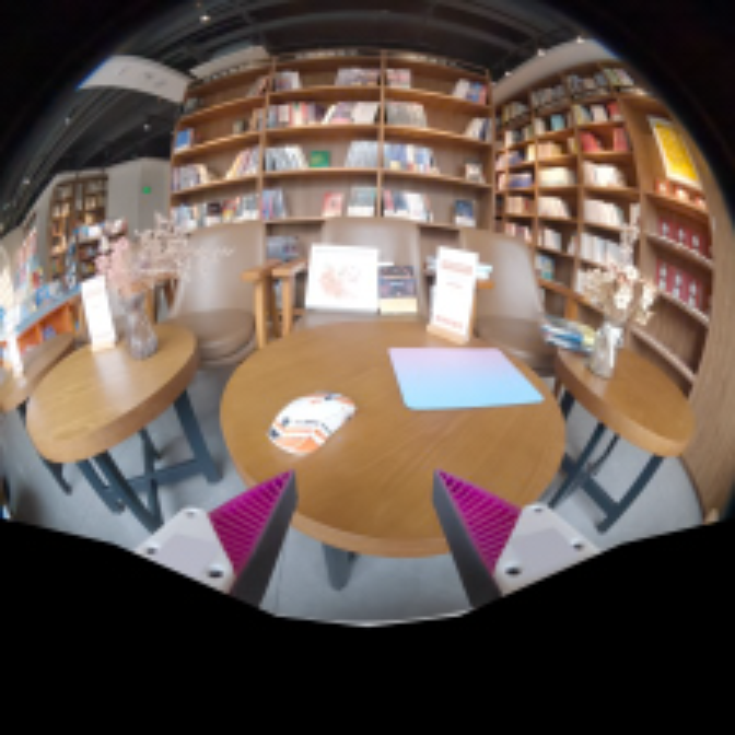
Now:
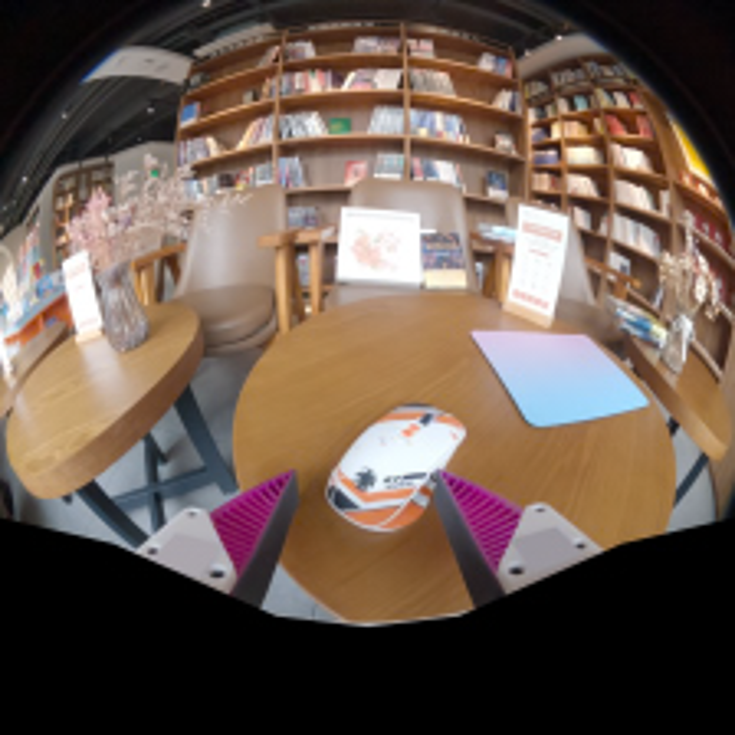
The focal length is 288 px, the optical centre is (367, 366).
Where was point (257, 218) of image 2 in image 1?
[241, 251]
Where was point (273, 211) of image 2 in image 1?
[255, 247]
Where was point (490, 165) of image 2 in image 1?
[459, 194]
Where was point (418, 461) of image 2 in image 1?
[317, 416]
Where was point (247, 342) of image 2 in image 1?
[231, 358]
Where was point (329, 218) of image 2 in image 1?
[306, 247]
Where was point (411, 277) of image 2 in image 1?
[369, 304]
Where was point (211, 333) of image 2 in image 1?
[204, 349]
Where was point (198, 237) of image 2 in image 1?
[191, 269]
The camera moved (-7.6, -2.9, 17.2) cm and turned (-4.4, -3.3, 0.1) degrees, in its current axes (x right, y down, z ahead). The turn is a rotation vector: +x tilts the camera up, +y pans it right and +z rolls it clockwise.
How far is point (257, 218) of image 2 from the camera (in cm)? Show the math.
In image 1: (241, 251)
Lens distortion: too large to triangulate
Depth ≈ 94.0 cm
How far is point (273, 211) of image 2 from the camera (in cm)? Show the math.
In image 1: (255, 247)
Lens distortion: too large to triangulate
Depth ≈ 93.8 cm
